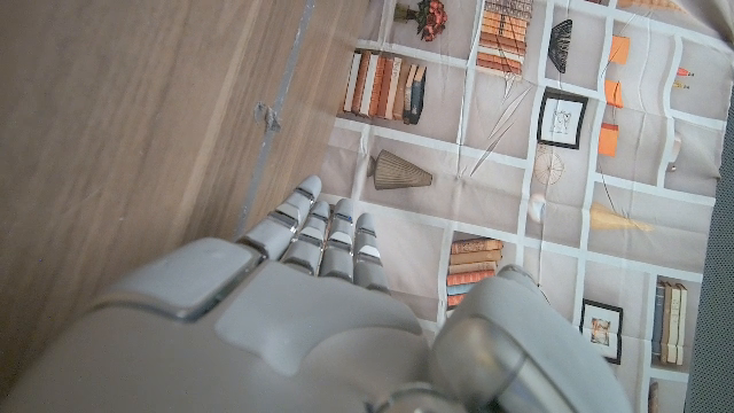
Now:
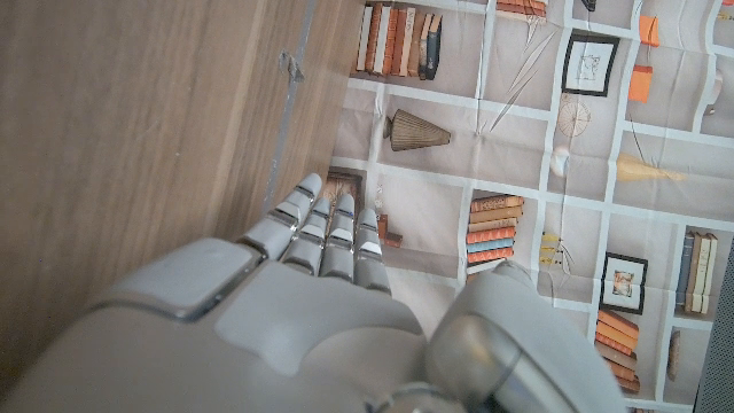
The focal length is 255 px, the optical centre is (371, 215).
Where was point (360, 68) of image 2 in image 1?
[347, 109]
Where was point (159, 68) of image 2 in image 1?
[105, 138]
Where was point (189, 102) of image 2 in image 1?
[141, 166]
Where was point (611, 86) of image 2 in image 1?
[582, 140]
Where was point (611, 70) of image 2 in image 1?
[582, 126]
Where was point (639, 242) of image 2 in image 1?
[614, 290]
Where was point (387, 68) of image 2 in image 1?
[373, 110]
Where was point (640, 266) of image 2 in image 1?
[616, 314]
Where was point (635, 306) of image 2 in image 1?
[614, 356]
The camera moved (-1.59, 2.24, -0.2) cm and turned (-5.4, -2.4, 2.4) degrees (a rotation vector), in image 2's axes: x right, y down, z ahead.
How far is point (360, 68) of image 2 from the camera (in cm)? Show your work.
Match in image 1: (347, 109)
Lens distortion: small, but non-square pixels can throw off triangulation
Depth by eye ≈ 50.4 cm
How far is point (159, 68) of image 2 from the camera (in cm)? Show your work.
Match in image 1: (105, 138)
Lens distortion: small, but non-square pixels can throw off triangulation
Depth by eye ≈ 10.4 cm
